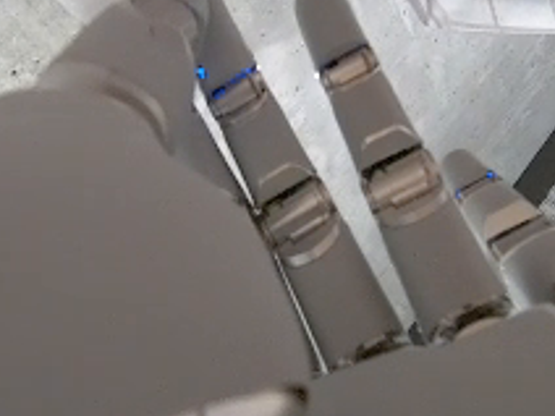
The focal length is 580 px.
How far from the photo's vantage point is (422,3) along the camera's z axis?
789 mm

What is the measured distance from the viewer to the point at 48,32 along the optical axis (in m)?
0.674

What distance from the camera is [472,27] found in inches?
29.29

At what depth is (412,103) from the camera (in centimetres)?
106.9

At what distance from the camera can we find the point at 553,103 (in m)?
1.359

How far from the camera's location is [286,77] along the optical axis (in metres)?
0.886
